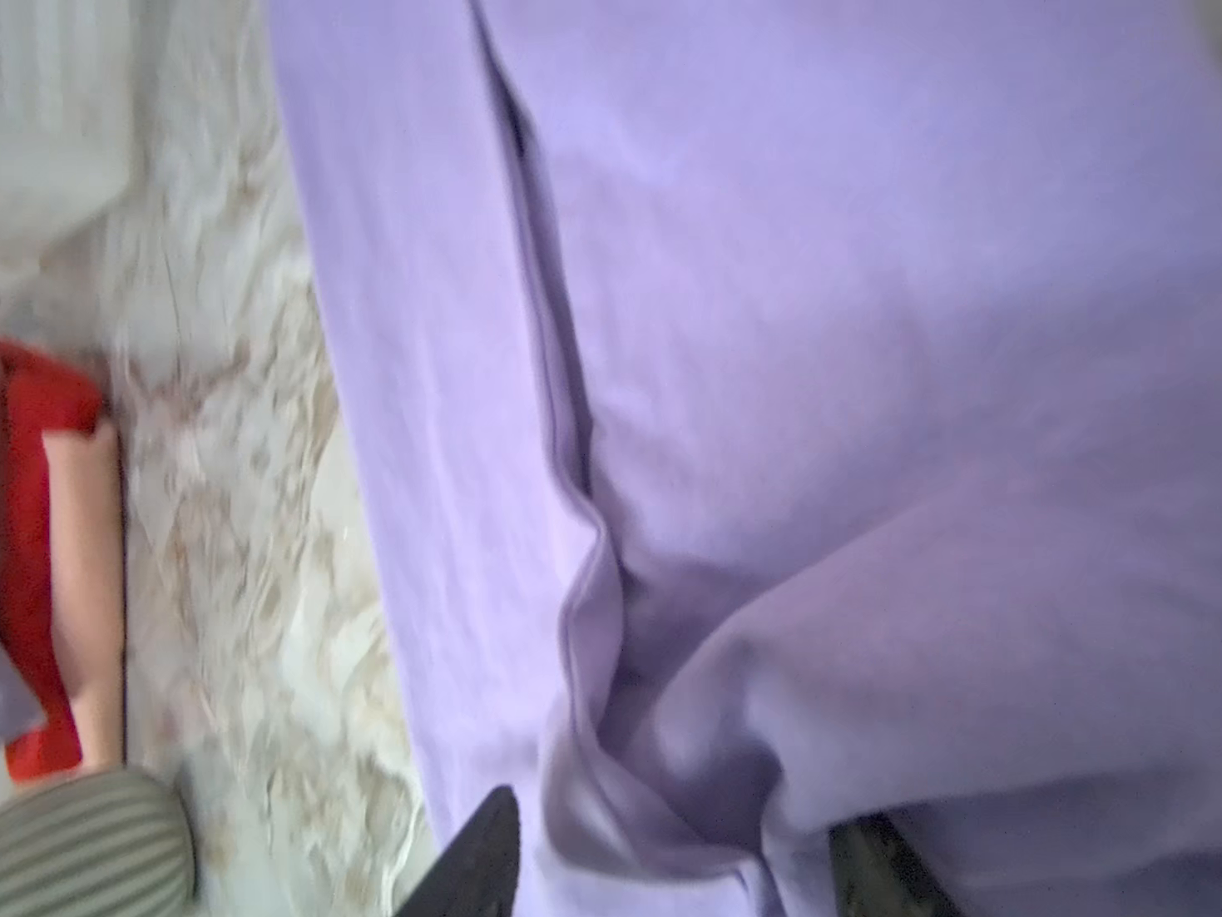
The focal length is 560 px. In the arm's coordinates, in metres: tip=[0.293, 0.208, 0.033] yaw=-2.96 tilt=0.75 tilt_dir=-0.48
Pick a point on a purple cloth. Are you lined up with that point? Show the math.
Purple cloth: at (818, 314)
Where the gripper would land if lowered straight down: (715, 775)
Error right in the image ≈ 0.021 m
Error up in the image ≈ 0.077 m
Image right, in the arm's axes = (cos(yaw), sin(yaw)) = (cos(-2.96), sin(-2.96)) = (-0.984, -0.181)
Image up, in the arm's axes = (-sin(yaw), cos(yaw)) = (0.181, -0.984)
Move = error right × image right + error up × image up = 0.021 × (-0.984, -0.181) + 0.077 × (0.181, -0.984) = (-0.007, -0.080) m
Target = tip + move = (0.293, 0.208) + (-0.007, -0.080) = (0.286, 0.128) m
Distance to move = √((-0.007)² + (-0.080)²) = 0.080 m
Lined up (within 0.02 m)? 0.080 ≥ 0.02, so no
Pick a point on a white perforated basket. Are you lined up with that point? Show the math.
White perforated basket: at (8, 74)
Where the gripper would land if lowered straight down: (715, 775)
Error right in the image ≈ -0.328 m
Error up in the image ≈ 0.218 m
Image right, in the arm's axes = (cos(yaw), sin(yaw)) = (cos(-2.96), sin(-2.96)) = (-0.984, -0.181)
Image up, in the arm's axes = (-sin(yaw), cos(yaw)) = (0.181, -0.984)
Move = error right × image right + error up × image up = -0.328 × (-0.984, -0.181) + 0.218 × (0.181, -0.984) = (0.362, -0.155) m
Target = tip + move = (0.293, 0.208) + (0.362, -0.155) = (0.655, 0.053) m
Distance to move = √(0.362² + (-0.155)²) = 0.394 m
Lined up (within 0.02 m)? 0.394 ≥ 0.02, so no
